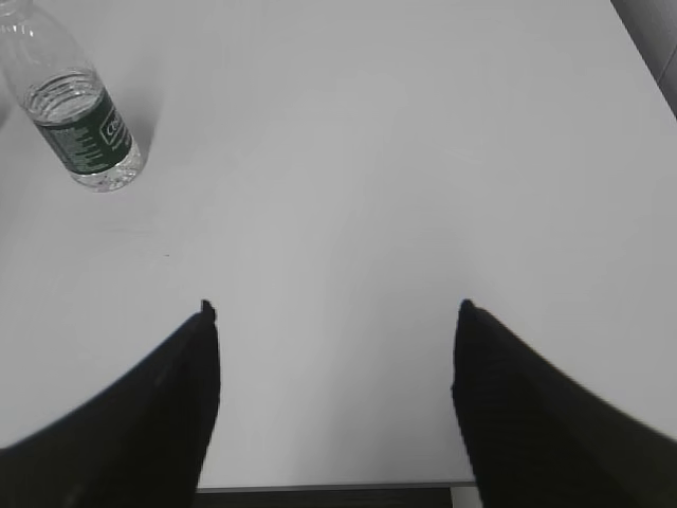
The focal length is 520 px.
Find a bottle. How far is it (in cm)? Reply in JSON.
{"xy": [84, 123], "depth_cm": 39.6}
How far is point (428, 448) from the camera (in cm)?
32.7
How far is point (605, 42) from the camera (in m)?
0.568
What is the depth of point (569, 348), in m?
0.363
